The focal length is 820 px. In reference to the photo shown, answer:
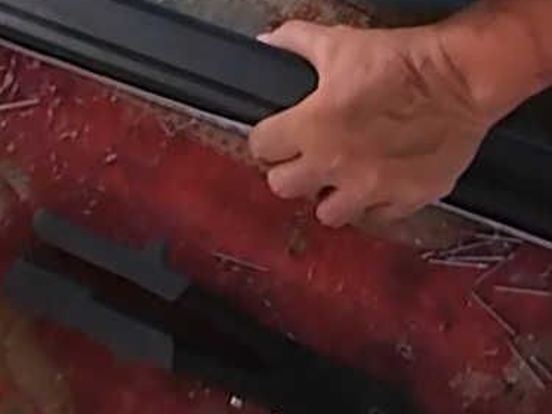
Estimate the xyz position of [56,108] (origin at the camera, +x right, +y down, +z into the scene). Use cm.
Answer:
(-13.5, -6.1, 51.9)

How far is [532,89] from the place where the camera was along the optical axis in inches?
15.57

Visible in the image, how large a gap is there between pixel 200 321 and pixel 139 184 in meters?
0.10

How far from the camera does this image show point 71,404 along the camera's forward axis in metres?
0.49

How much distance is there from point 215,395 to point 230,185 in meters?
0.13

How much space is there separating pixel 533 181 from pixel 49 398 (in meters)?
0.31

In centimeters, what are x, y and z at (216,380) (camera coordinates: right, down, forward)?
(-3.3, 9.7, 46.1)

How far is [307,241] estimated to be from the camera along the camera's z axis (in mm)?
495

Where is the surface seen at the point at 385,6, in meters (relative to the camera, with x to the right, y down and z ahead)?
(0.064, -0.116, 0.477)

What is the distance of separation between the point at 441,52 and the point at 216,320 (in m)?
0.20

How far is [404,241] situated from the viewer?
49.4 centimetres

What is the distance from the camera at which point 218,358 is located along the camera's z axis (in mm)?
464

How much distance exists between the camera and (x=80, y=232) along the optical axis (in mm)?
492

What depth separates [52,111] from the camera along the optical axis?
51.8 centimetres

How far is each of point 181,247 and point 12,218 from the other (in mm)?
105

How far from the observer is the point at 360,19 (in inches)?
19.64

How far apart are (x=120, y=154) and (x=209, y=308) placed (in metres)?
0.11

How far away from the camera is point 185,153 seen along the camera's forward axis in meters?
0.51
